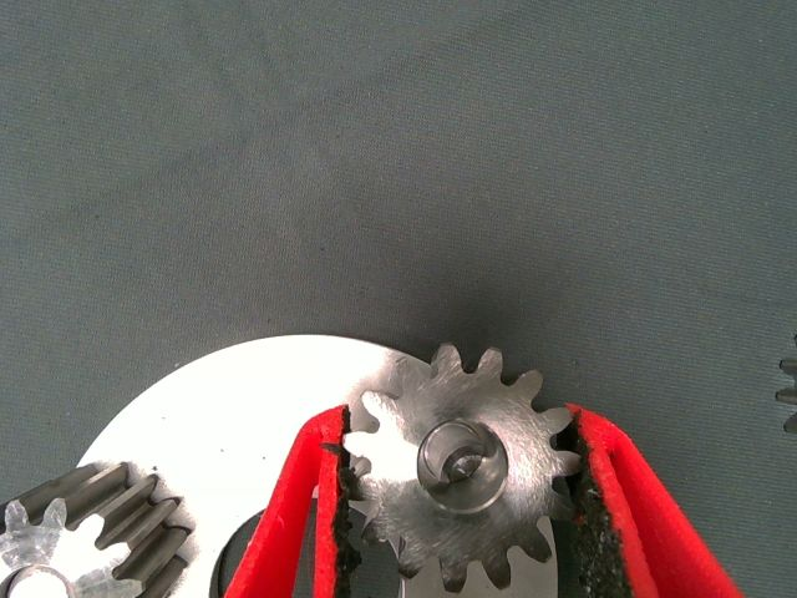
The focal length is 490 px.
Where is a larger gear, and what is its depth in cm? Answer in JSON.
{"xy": [457, 485], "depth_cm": 8.3}
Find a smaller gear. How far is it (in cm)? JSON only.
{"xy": [87, 535], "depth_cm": 10.2}
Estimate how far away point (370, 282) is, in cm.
14.3
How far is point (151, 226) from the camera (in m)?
0.14
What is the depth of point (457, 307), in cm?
14.5
